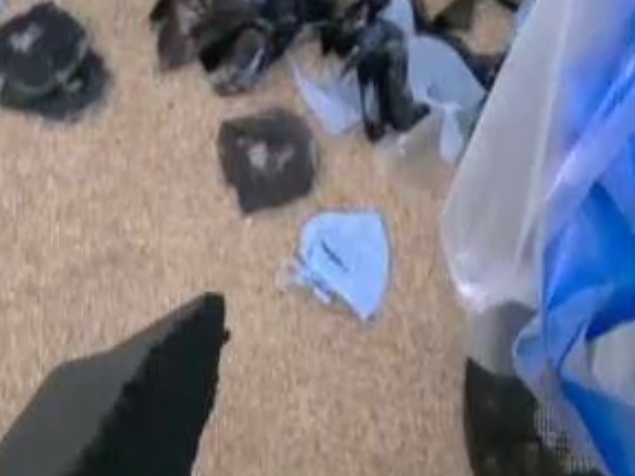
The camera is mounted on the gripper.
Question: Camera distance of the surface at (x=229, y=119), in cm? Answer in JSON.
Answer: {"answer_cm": 47.4}

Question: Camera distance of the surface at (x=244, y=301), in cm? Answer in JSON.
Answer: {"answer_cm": 41.3}

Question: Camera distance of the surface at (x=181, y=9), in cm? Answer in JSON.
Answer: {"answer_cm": 51.2}

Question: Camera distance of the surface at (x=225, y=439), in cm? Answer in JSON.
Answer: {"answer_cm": 37.3}

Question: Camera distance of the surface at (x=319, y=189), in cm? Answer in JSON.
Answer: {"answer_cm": 45.3}

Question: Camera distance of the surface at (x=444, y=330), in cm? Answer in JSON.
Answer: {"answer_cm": 41.6}

